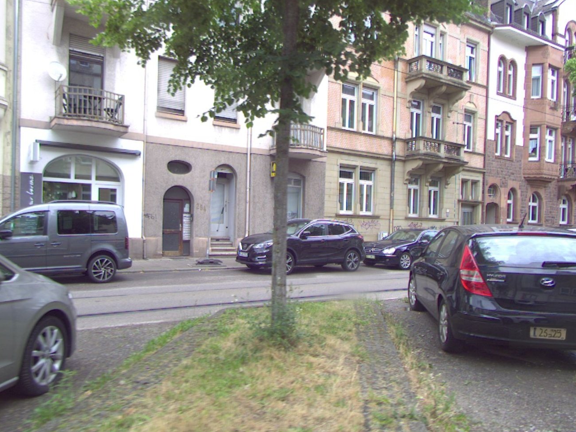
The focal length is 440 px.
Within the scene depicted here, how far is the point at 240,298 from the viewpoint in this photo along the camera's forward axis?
8152mm

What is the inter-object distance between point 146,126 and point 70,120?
298cm

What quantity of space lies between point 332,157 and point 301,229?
7406 millimetres

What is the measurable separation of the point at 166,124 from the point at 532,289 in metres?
13.0

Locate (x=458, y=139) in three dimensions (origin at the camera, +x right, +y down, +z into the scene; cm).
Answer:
(925, -404, 2539)

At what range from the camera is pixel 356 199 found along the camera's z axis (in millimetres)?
20784

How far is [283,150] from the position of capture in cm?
456

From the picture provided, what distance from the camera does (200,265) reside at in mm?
13148

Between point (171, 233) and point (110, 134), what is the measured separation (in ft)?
13.0

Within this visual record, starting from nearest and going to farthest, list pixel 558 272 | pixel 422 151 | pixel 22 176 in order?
pixel 558 272 < pixel 22 176 < pixel 422 151

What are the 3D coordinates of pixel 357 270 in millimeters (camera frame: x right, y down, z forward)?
(2097, 1599, 13746)

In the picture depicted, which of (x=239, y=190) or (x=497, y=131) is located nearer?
(x=239, y=190)

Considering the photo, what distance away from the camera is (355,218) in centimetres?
2080

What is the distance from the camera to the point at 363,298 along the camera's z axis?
299 inches

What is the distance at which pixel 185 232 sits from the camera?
52.1ft

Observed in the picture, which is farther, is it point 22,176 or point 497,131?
point 497,131

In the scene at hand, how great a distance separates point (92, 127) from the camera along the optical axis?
1303cm

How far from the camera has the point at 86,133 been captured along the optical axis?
43.5 ft

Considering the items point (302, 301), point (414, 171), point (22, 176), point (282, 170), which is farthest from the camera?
point (414, 171)

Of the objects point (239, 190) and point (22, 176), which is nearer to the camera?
point (22, 176)

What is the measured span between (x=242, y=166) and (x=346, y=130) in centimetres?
580

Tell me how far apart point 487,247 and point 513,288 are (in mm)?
474

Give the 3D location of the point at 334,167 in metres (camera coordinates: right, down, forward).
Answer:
(2.01, -2.07, 19.90)
